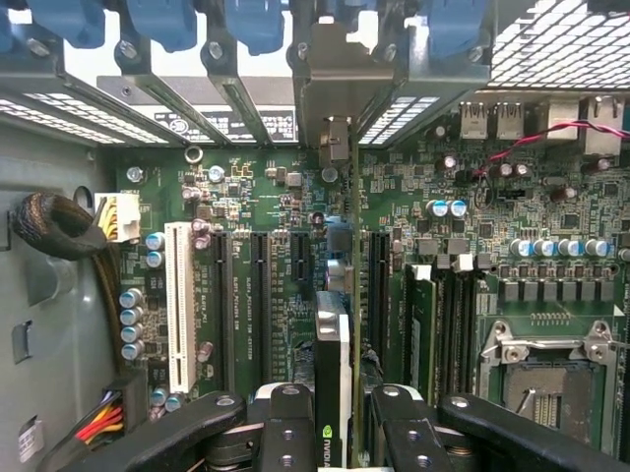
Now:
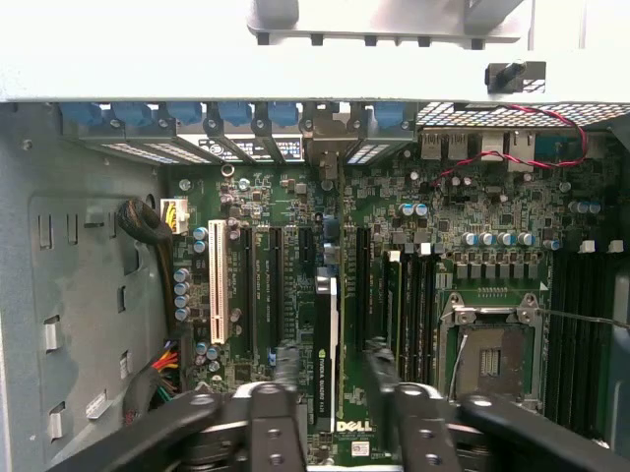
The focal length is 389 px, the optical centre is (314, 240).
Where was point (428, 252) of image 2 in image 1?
[470, 266]
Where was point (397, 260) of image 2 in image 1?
[427, 277]
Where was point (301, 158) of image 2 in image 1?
[294, 139]
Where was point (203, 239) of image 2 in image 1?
[159, 249]
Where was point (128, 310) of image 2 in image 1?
[37, 356]
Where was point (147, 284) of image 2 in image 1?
[76, 313]
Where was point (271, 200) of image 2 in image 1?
[253, 195]
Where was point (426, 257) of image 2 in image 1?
[466, 273]
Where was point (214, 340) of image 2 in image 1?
[174, 388]
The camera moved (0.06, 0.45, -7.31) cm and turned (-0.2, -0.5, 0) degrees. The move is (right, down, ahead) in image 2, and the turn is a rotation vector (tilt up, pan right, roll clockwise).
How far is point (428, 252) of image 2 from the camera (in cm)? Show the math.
Same point in image 1: (470, 266)
Lens distortion: small
Corrected for the turn = (470, 266) rotated by (0.2, 0.5, 0) degrees = (474, 265)
Parallax in x = 474 - 428 = 46 px
Pixels from centre = 474 - 314 = 160 px
Depth = (focal length * move right - pixels from centre * move ahead) / parallax = (389 * 0.06 - 160 * (-7.31)) / 46 = (23.34 - (-1169.6)) / 46 = 1192.94 / 46 = 25.9 cm
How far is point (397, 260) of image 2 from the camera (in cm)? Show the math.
Same point in image 1: (427, 277)
Lens distortion: small
Corrected for the turn = (427, 277) rotated by (0.2, 0.5, 0) degrees = (431, 276)
Parallax in x = 431 - 397 = 34 px
Pixels from centre = 431 - 314 = 117 px
Depth = (focal length * move right - pixels from centre * move ahead) / parallax = (389 * 0.06 - 117 * (-7.31)) / 34 = (23.34 - (-855.27)) / 34 = 878.61 / 34 = 25.8 cm
